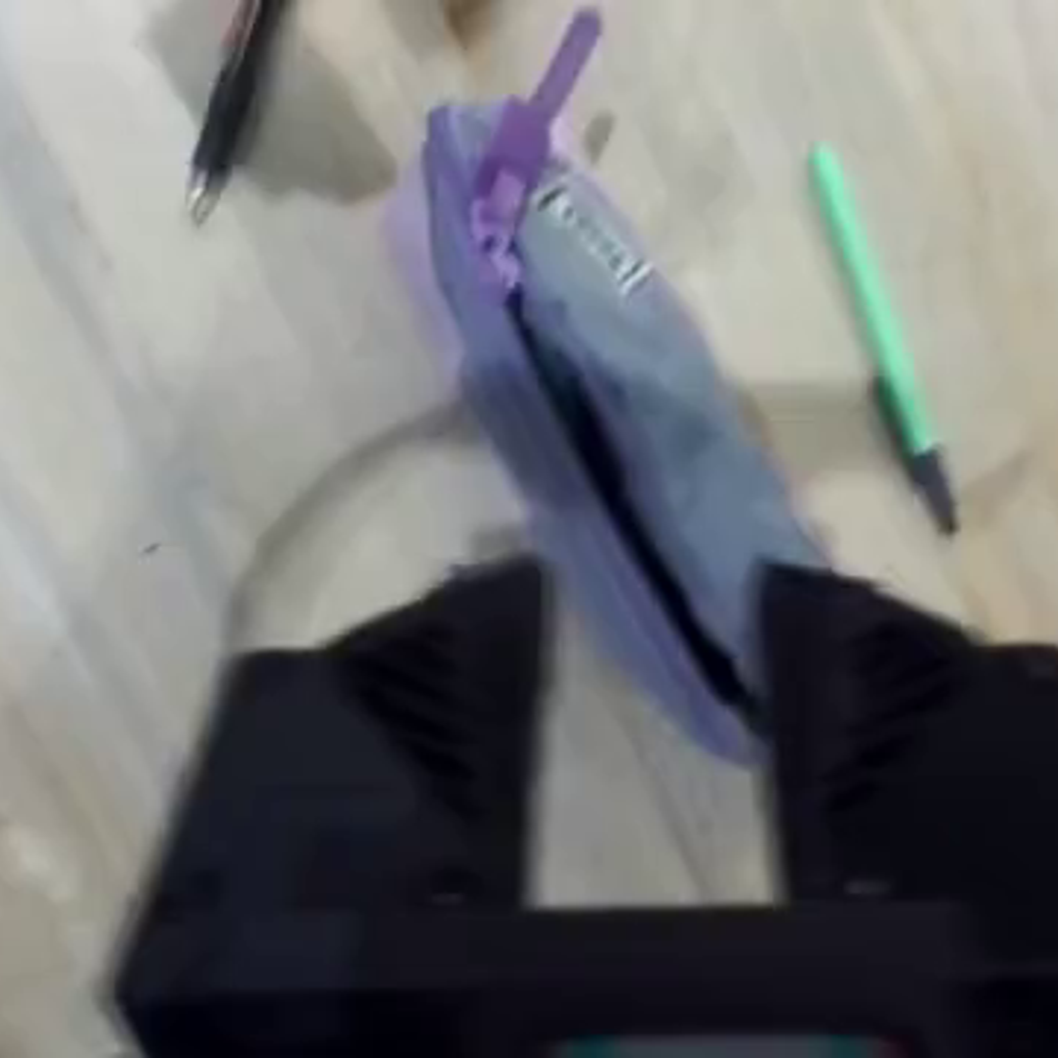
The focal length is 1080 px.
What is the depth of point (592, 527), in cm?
30.3
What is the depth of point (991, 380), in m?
0.396
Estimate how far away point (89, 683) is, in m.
0.380
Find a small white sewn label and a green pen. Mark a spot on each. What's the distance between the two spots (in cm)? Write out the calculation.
Small white sewn label: pixel (556, 207), depth ≈ 31.0 cm
Green pen: pixel (897, 377), depth ≈ 38.6 cm
Offset across the image ≈ 12.2 cm
Depth offset = 38.6 − 31.0 = 7.6 cm
Distance = √(offset across the image² + depth offset²) = √(12.2² + 7.6²) = 14.4 cm
